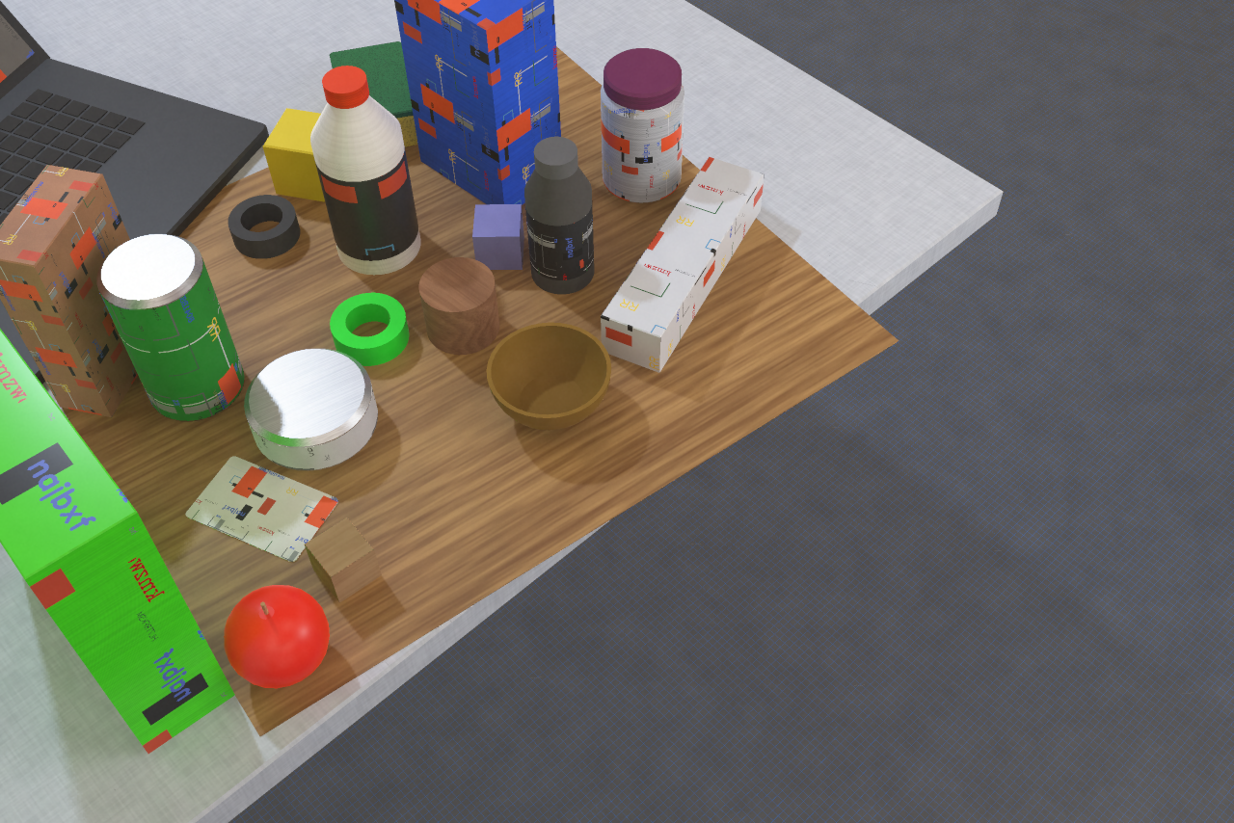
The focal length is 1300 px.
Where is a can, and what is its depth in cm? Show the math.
Position in the image: (172, 326)
Edge pixels: (134, 239), (214, 414)
Apparent size = sqrt((214 - 134)^2 + (414 - 239)^2) = 192 px
Actual size ≈ 13.1 cm
Distance from the camera = focal length * actual size / apparent size = 1300 * 13.1 / 192 = 88.7 cm
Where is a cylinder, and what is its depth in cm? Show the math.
Position in the image: (460, 305)
Edge pixels: (452, 258), (468, 354)
Apparent size = sqrt((468 - 452)^2 + (354 - 258)^2) = 97 px
Actual size ≈ 6.9 cm
Distance from the camera = focal length * actual size / apparent size = 1300 * 6.9 / 97 = 92.5 cm
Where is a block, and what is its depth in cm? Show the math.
Position in the image: (343, 559)
Edge pixels: (325, 531), (361, 587)
Apparent size = sqrt((361 - 325)^2 + (587 - 531)^2) = 67 px
Actual size ≈ 4.1 cm
Distance from the camera = focal length * actual size / apparent size = 1300 * 4.1 / 67 = 79.6 cm
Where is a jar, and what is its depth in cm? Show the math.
Position in the image: (642, 124)
Edge pixels: (642, 48), (642, 202)
Apparent size = 202 - 48 = 154 px
Actual size ≈ 11.7 cm
Distance from the camera = focal length * actual size / apparent size = 1300 * 11.7 / 154 = 98.8 cm
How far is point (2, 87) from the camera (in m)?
1.105
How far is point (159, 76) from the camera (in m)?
1.140
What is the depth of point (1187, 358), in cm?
189.6
